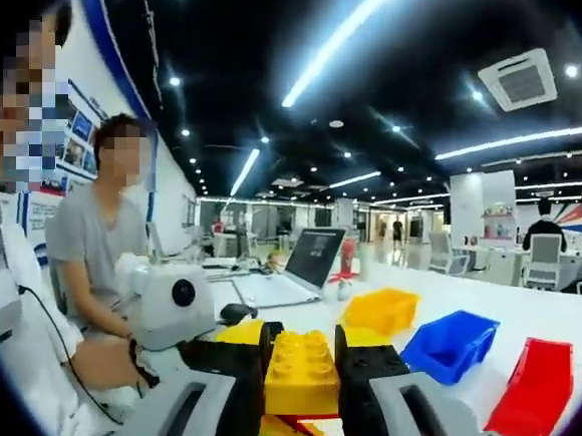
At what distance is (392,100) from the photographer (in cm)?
229.0

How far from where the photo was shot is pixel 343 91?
233.3cm

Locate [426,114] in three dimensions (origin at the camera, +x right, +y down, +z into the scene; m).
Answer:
(1.960, -1.541, 2.356)

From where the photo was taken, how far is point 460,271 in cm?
207.8

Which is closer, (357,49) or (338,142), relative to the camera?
(357,49)

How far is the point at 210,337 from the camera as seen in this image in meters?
0.152

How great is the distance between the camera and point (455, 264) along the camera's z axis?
209.2 cm

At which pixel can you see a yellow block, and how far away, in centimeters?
(300, 373), 7.0 centimeters

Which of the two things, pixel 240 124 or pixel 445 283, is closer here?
pixel 445 283

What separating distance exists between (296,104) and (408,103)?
159.4cm

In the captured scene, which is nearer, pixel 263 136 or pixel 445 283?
pixel 445 283

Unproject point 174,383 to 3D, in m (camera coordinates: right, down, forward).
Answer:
(-0.040, 0.054, 0.046)

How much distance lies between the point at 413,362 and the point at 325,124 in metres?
3.483

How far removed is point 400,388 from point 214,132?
4.162m

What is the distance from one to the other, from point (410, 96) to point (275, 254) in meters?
2.585

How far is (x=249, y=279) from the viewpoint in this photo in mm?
875

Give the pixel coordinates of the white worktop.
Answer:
(568, 318)

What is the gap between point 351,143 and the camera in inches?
147.17

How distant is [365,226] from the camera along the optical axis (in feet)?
15.838
